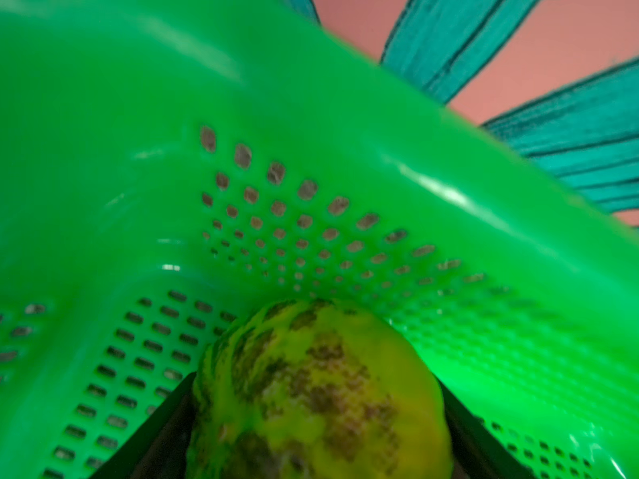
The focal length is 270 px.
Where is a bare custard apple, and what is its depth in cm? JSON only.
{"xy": [319, 395], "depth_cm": 5.8}
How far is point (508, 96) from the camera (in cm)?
11.7
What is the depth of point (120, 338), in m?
0.105
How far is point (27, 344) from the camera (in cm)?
8.6
